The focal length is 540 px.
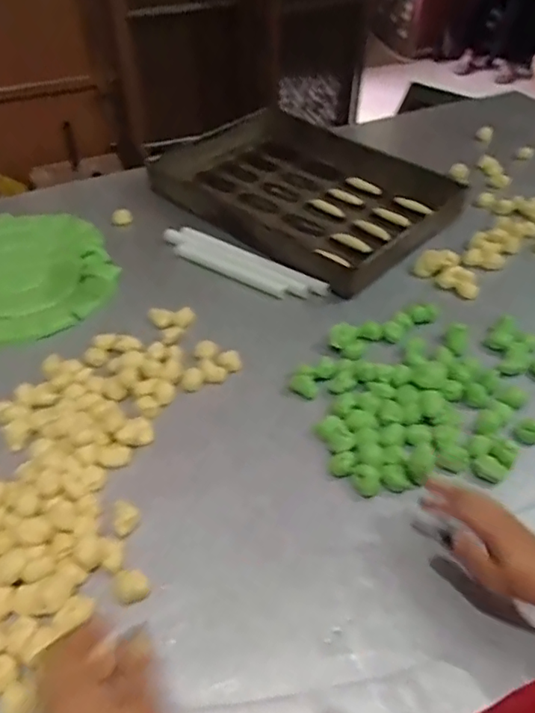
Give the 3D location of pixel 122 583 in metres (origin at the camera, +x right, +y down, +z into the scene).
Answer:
(-0.140, 0.219, 0.523)

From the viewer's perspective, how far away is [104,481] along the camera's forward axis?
61.3 centimetres

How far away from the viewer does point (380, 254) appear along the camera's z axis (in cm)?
85.7

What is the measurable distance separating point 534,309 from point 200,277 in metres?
0.570

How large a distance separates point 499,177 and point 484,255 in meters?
0.283

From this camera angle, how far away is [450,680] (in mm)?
472

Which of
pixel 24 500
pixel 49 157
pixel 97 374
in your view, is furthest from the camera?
pixel 49 157

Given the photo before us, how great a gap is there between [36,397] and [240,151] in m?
0.745

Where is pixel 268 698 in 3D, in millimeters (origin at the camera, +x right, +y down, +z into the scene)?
(1, 295, 469)

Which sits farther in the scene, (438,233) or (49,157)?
(49,157)

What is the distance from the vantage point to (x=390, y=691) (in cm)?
47.0

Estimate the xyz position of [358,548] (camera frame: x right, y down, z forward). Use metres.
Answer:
(0.095, 0.200, 0.565)

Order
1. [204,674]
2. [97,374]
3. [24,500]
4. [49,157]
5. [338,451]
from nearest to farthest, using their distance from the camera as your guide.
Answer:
[204,674]
[24,500]
[338,451]
[97,374]
[49,157]

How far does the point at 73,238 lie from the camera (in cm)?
95.5

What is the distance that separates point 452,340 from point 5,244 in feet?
2.566

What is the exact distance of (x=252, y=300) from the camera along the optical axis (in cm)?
86.4

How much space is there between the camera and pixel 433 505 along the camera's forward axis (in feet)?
1.766

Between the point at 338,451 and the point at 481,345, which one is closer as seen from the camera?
the point at 338,451

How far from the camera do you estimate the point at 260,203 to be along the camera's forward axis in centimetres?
105.1

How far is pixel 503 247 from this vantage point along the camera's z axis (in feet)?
3.016

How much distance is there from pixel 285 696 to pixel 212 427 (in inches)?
12.27

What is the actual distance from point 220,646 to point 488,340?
1.783ft

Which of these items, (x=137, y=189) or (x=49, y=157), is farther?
(x=49, y=157)
